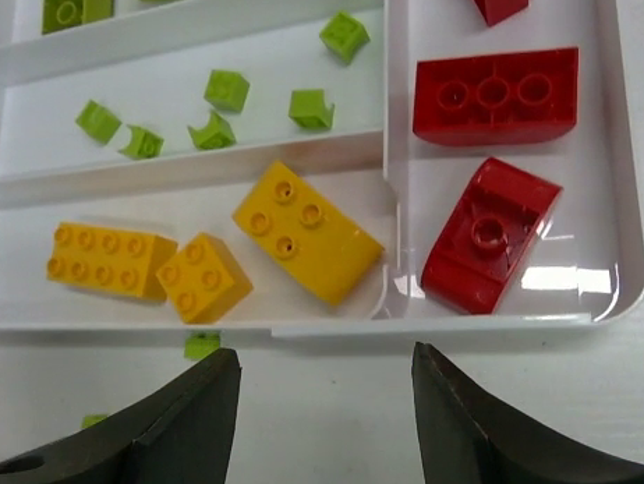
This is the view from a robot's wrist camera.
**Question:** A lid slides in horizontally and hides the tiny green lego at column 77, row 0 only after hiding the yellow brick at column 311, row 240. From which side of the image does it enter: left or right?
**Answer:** Right

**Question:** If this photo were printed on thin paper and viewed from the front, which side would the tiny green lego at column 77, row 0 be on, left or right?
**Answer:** Left

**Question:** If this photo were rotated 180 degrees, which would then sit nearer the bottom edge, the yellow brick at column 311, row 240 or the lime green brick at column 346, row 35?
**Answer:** The lime green brick

